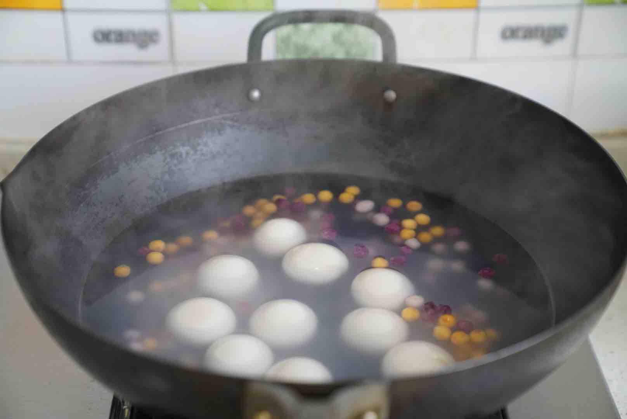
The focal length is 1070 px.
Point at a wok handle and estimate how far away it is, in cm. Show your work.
Location: (322, 19)
Edges: (253, 29), (391, 29)
Size in pixels = 391 - 253 = 138 px
Actual size ≈ 8.9 cm
Distance from the camera = focal length × actual size / size in pixels = 1070 × 8.9 / 138 = 69.0 cm
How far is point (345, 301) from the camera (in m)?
0.646
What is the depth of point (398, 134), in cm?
73.8
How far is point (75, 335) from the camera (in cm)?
50.3
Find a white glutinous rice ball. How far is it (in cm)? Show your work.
Location: (415, 359)
Edges: (381, 363), (450, 355)
Size in pixels = √((450 - 381)² + (363 - 355)²) = 69 px
Actual size ≈ 3.8 cm
Distance from the camera = focal length × actual size / size in pixels = 1070 × 3.8 / 69 = 58.9 cm
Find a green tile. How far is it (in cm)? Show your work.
Location: (325, 40)
Edges: (276, 40), (374, 42)
Size in pixels = √((374 - 276)² + (42 - 40)²) = 98 px
Actual size ≈ 7.1 cm
Distance from the camera = focal length × actual size / size in pixels = 1070 × 7.1 / 98 = 77.5 cm
